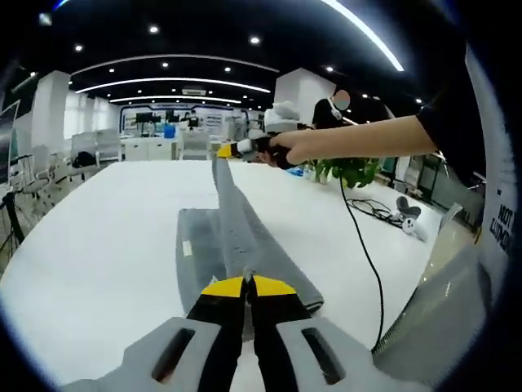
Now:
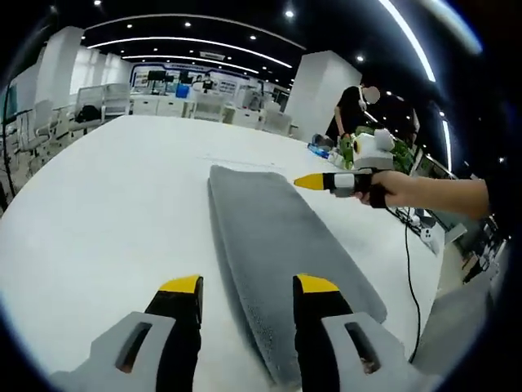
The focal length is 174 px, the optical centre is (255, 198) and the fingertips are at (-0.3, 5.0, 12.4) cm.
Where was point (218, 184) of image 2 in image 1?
[184, 225]
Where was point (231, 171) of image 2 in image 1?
[196, 211]
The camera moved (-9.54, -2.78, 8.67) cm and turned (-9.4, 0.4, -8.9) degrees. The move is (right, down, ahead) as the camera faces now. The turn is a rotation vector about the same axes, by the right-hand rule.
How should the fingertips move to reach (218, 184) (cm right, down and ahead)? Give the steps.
In image 1: (184, 225)
Lens distortion: too large to triangulate
Depth ≈ 30.8 cm
Right of the camera ≈ -6.7 cm
Down from the camera ≈ -2.5 cm
Offset = (right, down, depth) − fingertips = (-6.7, -2.5, 30.8) − (-0.3, 5.0, 12.4) = (-6.4, -7.5, 18.4) cm
If I closed now, would that point be between the fingertips? no
